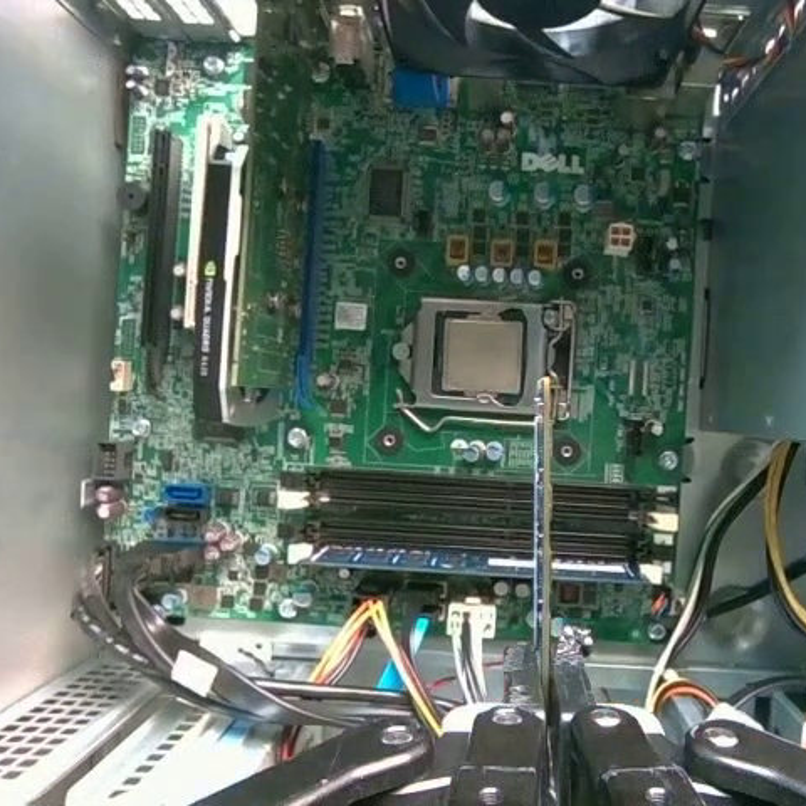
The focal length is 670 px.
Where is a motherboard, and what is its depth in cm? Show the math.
Pixel: (371, 247)
Endpoints: (117, 303), (689, 335)
Apparent size = sqrt((689 - 117)**2 + (335 - 303)**2) = 573 px
Actual size ~ 24.3 cm
Depth = focal length * actual size / apparent size = 670 * 24.3 / 573 = 28.4 cm
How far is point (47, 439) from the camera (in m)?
0.248
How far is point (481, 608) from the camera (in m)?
0.262
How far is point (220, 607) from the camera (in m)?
0.282
